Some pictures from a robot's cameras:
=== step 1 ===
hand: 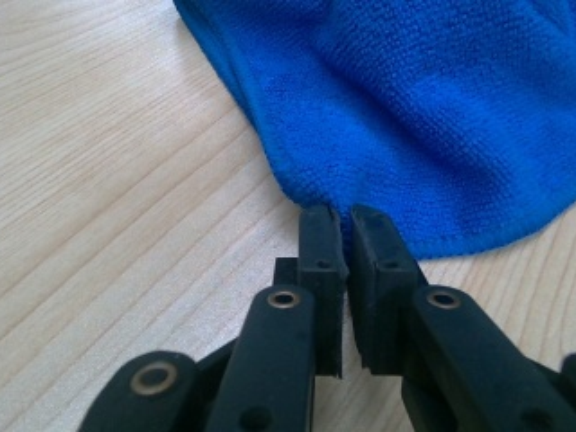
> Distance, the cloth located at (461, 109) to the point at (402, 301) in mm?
60mm
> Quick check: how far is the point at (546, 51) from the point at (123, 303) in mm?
145mm
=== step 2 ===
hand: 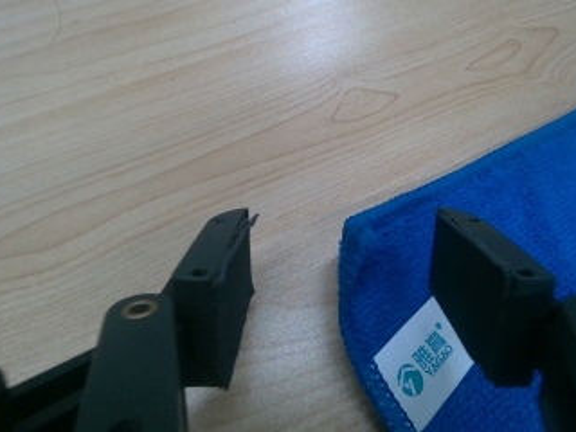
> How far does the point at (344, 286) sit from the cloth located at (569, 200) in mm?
91mm
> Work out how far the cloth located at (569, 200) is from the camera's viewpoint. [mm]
134mm
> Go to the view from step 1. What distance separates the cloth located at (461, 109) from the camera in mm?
104mm
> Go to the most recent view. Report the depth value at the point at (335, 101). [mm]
154mm
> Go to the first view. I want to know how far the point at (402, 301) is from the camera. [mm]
73mm
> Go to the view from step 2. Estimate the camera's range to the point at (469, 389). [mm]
87mm
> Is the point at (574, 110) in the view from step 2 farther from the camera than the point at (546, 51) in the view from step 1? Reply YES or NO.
YES
